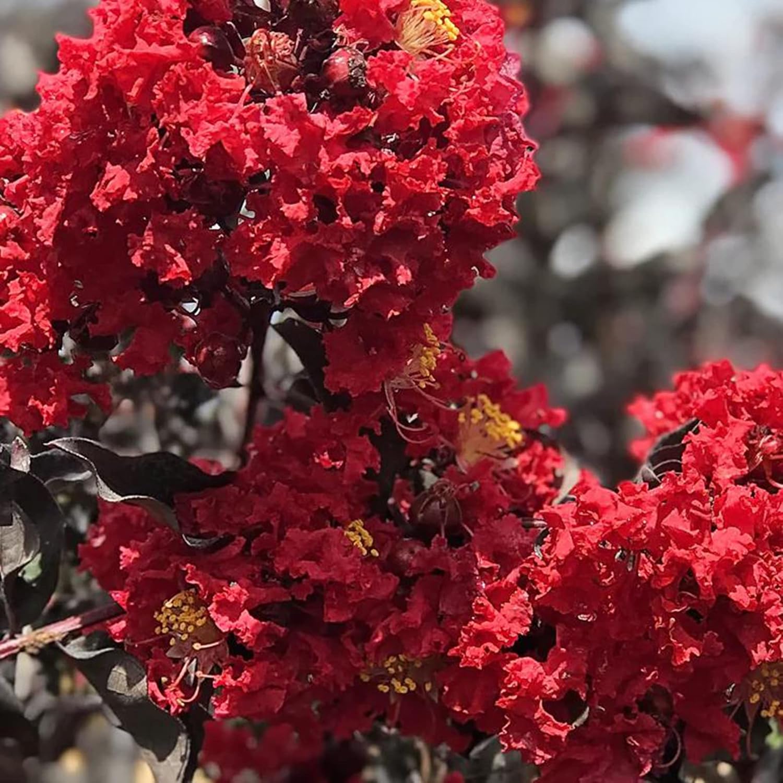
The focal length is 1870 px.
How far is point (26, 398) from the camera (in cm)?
29.2
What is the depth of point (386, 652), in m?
0.29
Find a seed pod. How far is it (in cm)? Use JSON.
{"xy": [218, 359], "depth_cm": 28.5}
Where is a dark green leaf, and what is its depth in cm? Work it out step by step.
Location: (142, 477)
Opposite edges: (47, 444), (227, 483)
Span in the image = √((227 − 47)² + (483 − 444)²) = 184 px
Real span ≈ 2.9 cm
Distance from the camera = focal length × real span / span in the image = 1870 × 2.9 / 184 = 29.5 cm
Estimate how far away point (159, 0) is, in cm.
27.5
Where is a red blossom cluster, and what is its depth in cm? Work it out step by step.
Location: (351, 563)
Opposite edges: (147, 661), (558, 461)
Span in the image = √((558 − 147)² + (661 − 461)²) = 457 px
Real span ≈ 7.2 cm
Distance from the camera = focal length × real span / span in the image = 1870 × 7.2 / 457 = 29.5 cm
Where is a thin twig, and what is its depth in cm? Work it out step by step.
Location: (256, 371)
Opposite edges: (242, 466), (262, 300)
Span in the image = √((262 − 242)² + (466 − 300)²) = 167 px
Real span ≈ 2.9 cm
Distance from the camera = focal length × real span / span in the image = 1870 × 2.9 / 167 = 32.5 cm
